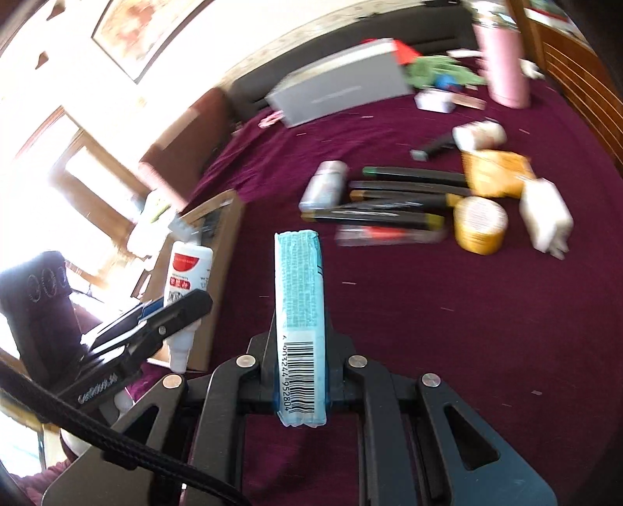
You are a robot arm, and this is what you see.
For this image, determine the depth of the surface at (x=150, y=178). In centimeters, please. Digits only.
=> 122.8
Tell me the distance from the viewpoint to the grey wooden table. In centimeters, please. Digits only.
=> no grey wooden table in view
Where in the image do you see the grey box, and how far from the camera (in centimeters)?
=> (x=343, y=86), 37.3 cm
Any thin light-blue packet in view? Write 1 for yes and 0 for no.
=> 1
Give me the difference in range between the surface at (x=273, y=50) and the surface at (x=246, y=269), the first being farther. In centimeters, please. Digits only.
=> 89.5
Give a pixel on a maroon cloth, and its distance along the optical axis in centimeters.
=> (x=389, y=311), 19.2 cm
